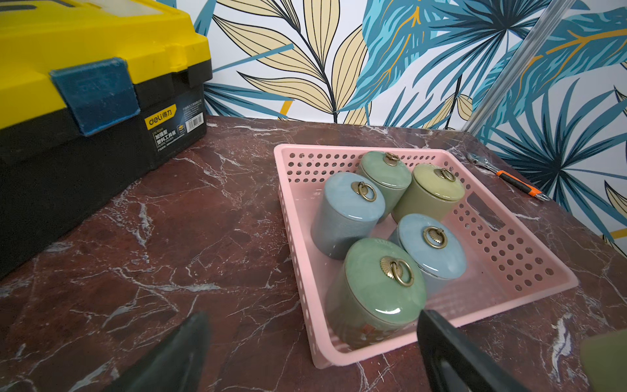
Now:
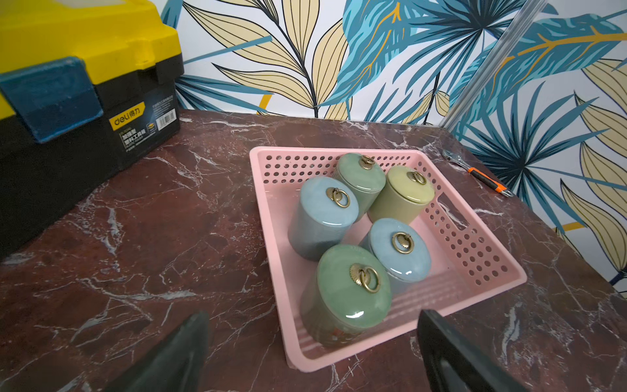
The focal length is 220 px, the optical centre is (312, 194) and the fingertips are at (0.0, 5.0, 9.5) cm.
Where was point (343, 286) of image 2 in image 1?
[373, 280]
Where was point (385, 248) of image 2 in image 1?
[416, 243]
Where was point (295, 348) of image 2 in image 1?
[326, 342]
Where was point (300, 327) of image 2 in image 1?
[327, 324]
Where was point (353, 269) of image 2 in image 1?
[383, 262]
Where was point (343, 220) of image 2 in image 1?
[369, 215]
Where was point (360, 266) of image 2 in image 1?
[391, 258]
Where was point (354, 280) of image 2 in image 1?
[385, 273]
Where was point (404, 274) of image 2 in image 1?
[438, 271]
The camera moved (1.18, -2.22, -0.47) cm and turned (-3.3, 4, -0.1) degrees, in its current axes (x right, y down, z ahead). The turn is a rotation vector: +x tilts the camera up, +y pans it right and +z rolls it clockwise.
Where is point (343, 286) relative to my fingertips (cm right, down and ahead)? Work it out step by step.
In image 1: (373, 280)
Lens distortion: small
Without the rotation = (373, 280) rotated by (3.3, -4, 0.1) degrees = (356, 265)
Shift in y = 265 - 286 = -21 px
Pixels from centre = 265 - 194 = 71 px
Depth = (focal length · move down - pixels from centre · move ahead) / shift = (220 · (-2.22) - 71 · (-0.47)) / (-21) = (-488.4 - (-33.37)) / (-21) = -455.03 / (-21) = 21.7 cm
Right of the camera ≈ 3.0 cm
Down from the camera ≈ 8.5 cm
From the fingertips = (right, down, depth) - fingertips = (3.0, 8.5, 21.7) - (0.0, 5.0, 9.5) = (3.0, 3.5, 12.2) cm
Between the fingers? no
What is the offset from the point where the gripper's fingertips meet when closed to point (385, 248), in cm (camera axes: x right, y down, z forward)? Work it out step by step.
In image 1: (416, 243)
Lens distortion: small
Without the rotation = (416, 243) rotated by (3.3, -4, 0.1) degrees = (397, 229)
Shift in y = 229 - 248 = -19 px
Pixels from centre = 229 - 194 = 35 px
Depth = (focal length · move down - pixels from centre · move ahead) / shift = (220 · (-2.22) - 35 · (-0.47)) / (-19) = (-488.4 - (-16.45)) / (-19) = -471.95 / (-19) = 24.8 cm
Right of the camera ≈ 8.2 cm
Down from the camera ≈ 5.7 cm
From the fingertips = (right, down, depth) - fingertips = (8.2, 5.7, 24.8) - (0.0, 5.0, 9.5) = (8.2, 0.7, 15.3) cm
Between the fingers? no
